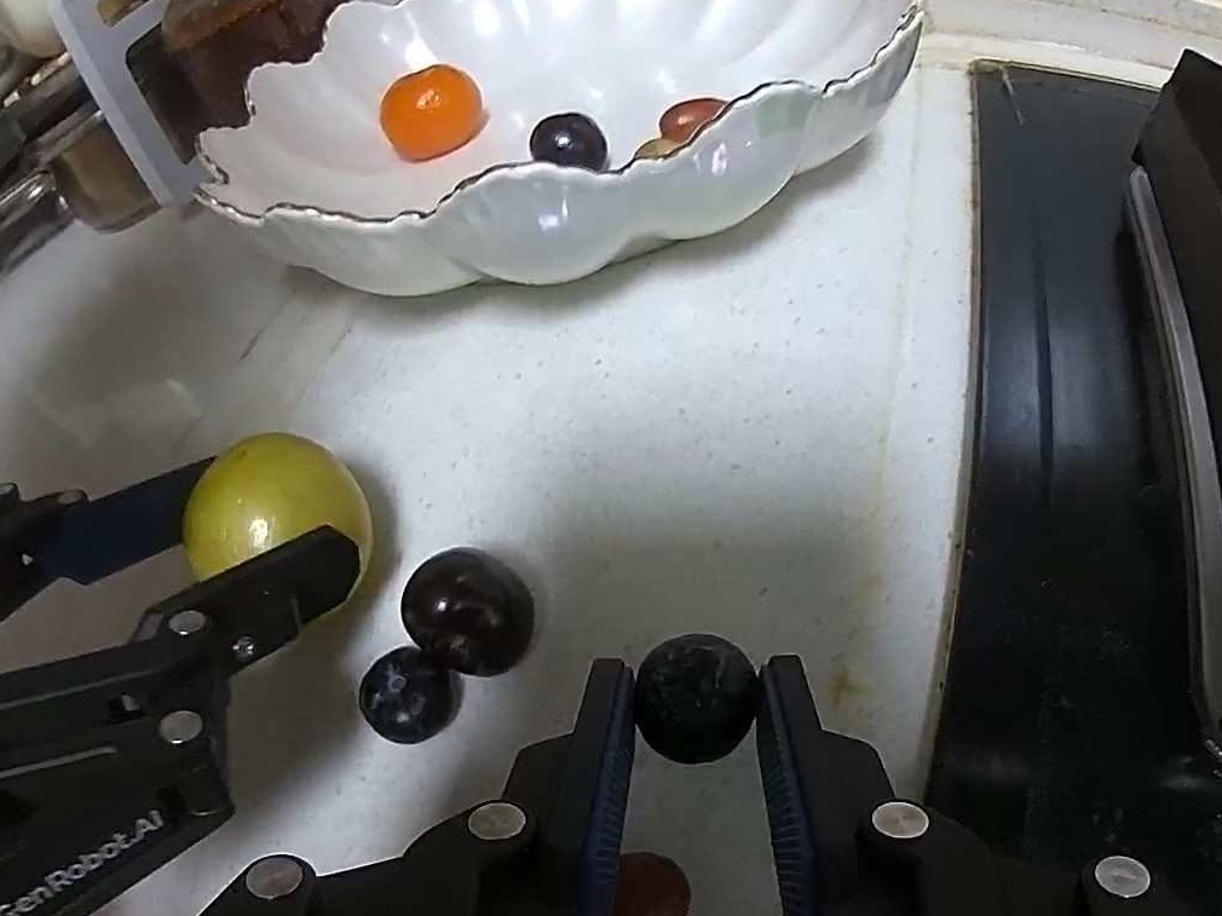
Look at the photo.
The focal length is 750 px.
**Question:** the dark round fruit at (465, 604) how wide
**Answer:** Approximately 29 mm.

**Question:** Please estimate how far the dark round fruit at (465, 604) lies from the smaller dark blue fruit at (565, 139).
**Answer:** 171 mm or so.

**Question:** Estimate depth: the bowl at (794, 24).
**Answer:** 288 mm, roughly.

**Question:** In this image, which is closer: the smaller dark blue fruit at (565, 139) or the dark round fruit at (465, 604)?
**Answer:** The dark round fruit, it seems.

